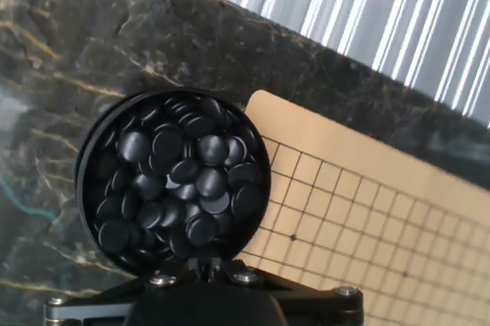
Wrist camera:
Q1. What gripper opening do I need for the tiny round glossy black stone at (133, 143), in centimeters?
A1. 2.1 cm

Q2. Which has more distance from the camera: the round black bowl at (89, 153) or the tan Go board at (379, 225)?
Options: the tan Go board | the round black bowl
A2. the tan Go board

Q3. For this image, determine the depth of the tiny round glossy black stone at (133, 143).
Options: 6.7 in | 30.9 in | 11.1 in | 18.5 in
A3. 11.1 in

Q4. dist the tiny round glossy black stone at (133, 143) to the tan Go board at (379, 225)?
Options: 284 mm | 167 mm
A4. 284 mm

